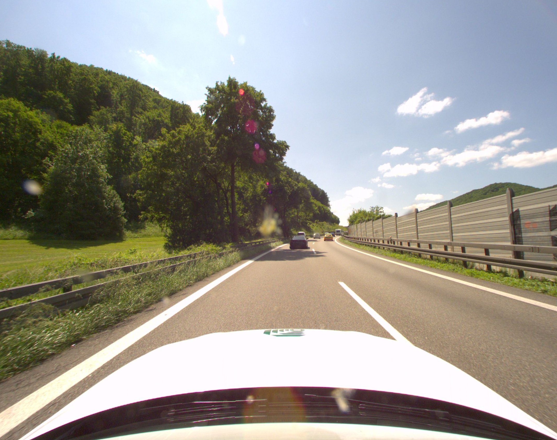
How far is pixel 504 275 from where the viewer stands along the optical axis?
8.50 meters

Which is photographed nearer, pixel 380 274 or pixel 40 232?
pixel 380 274

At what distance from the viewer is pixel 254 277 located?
8.96 m

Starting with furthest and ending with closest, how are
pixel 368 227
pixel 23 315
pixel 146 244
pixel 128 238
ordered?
pixel 128 238 → pixel 146 244 → pixel 368 227 → pixel 23 315

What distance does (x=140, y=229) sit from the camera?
4840 cm

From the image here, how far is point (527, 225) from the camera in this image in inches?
366

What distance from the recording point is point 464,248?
10612 mm

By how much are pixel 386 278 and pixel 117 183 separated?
6215 cm

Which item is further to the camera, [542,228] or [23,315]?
[542,228]

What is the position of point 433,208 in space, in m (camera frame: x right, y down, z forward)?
(9.70, -0.71, 15.73)

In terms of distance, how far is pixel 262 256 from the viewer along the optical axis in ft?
57.0

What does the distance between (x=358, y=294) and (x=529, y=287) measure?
486 centimetres

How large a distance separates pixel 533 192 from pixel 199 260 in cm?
1224

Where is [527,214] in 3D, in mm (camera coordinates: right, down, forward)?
(9282, -211, 9348)

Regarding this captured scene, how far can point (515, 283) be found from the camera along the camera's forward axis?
7114 millimetres

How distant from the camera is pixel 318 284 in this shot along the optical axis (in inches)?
293

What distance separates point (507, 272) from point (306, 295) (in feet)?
26.2

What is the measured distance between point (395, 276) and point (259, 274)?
502cm

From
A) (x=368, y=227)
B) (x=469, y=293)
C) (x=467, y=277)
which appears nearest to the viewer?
(x=469, y=293)

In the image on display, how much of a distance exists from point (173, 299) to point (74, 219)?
126 ft

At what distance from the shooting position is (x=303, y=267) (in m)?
11.4

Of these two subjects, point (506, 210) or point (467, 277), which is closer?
point (467, 277)

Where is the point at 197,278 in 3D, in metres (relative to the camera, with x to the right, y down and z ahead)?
(-2.75, 1.95, 8.48)
